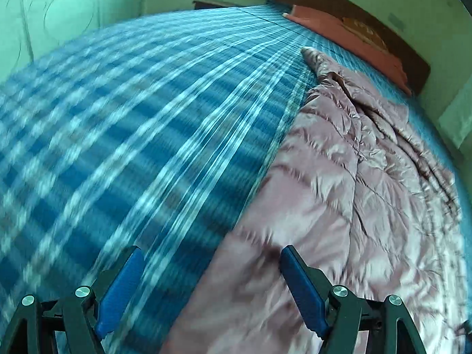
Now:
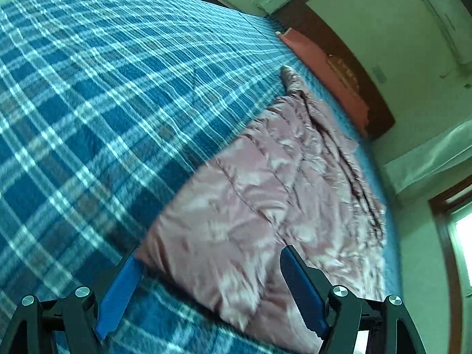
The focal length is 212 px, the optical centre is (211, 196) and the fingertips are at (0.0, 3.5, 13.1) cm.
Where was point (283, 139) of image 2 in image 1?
[329, 146]
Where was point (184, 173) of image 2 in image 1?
[204, 251]
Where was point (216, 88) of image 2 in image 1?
[230, 109]
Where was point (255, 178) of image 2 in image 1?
[301, 228]
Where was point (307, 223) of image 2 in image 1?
[376, 252]
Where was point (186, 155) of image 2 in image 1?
[205, 222]
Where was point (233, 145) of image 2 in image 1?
[261, 197]
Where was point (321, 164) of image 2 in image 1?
[380, 156]
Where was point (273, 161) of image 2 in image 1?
[322, 186]
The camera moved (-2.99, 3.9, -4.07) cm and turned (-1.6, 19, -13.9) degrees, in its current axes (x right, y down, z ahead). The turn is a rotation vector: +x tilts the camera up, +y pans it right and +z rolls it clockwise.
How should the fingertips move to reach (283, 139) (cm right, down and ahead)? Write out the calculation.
In image 1: (329, 146)
Lens distortion: too large to triangulate
Depth ≈ 25.3 cm
Right of the camera ≈ 9.3 cm
Down from the camera ≈ -7.3 cm
From the fingertips = (right, down, depth) − fingertips = (9.3, -7.3, 25.3) − (0.0, 3.5, 13.1) = (9.3, -10.8, 12.2) cm
Would the fingertips close on that exact spot? no
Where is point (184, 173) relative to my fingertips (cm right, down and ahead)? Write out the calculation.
In image 1: (204, 251)
Lens distortion: small
Corrected for the turn = (204, 251) rotated by (1.6, -19, 13.9) degrees = (117, 236)
Shift in x = 117 − 184 = -67 px
Pixels from centre = 117 − 211 = -94 px
Depth = (focal length × move right − pixels from centre × move ahead) ÷ shift = (212 × (-2.99) − (-94) × (-4.07)) ÷ (-67) = (-633.88 − 382.58) ÷ (-67) = -1016.46 ÷ (-67) = 15.2 cm
Right of the camera = (x − centre x) × depth ÷ focal length = (184 − 211) × 15.2 ÷ 212 = -1.9 cm
Down from the camera = (y − centre y) × depth ÷ focal length = (173 − 196) × 15.2 ÷ 212 = -1.6 cm
From the fingertips = (right, down, depth) − fingertips = (-1.9, -1.6, 15.2) − (0.0, 3.5, 13.1) = (-1.9, -5.1, 2.1) cm
Would the fingertips close on that exact spot? no
